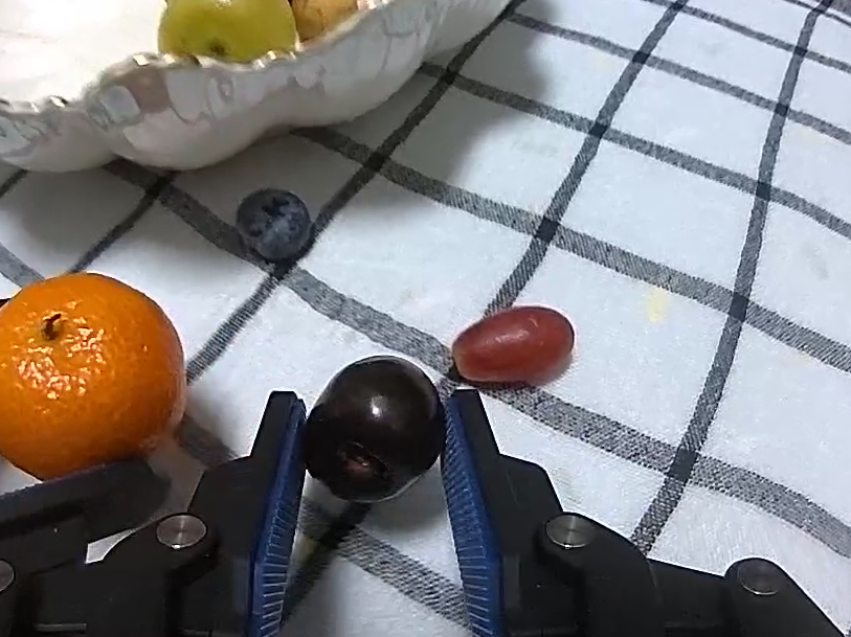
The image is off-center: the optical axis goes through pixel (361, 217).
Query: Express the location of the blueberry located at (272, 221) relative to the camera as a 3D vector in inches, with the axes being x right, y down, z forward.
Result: [-1.1, -0.2, 7.1]
